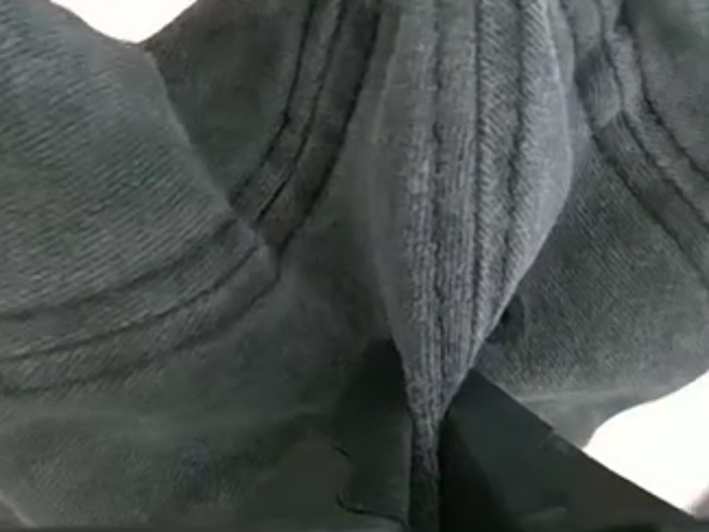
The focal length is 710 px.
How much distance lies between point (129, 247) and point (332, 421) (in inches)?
2.45

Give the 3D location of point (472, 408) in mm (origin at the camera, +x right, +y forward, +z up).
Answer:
(14, 83, -17)

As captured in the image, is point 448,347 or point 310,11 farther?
point 310,11

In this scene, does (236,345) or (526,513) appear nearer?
(526,513)

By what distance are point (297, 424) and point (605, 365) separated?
0.059 meters

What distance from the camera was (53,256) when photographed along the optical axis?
0.402 feet

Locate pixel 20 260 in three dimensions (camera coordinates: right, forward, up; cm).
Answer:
(-5.9, 12.2, 0.1)

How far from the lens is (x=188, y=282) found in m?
0.126

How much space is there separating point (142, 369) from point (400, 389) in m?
0.058

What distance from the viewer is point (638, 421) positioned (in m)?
0.547

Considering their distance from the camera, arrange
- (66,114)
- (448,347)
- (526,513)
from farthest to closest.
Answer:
(66,114) > (448,347) > (526,513)

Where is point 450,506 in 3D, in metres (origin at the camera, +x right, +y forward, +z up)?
(0.011, 0.081, -0.027)

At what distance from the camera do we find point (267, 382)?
127 millimetres

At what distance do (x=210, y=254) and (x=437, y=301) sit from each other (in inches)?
1.91

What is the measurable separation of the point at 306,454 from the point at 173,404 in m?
0.063

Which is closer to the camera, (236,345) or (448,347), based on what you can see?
(448,347)

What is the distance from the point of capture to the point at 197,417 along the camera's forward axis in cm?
12.7

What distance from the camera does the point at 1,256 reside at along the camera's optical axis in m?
0.122

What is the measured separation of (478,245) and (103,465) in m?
0.077

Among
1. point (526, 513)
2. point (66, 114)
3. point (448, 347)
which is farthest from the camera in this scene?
point (66, 114)

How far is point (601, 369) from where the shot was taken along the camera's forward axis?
0.440 feet

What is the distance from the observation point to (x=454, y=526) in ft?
0.261

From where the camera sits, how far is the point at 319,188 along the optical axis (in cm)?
12.8
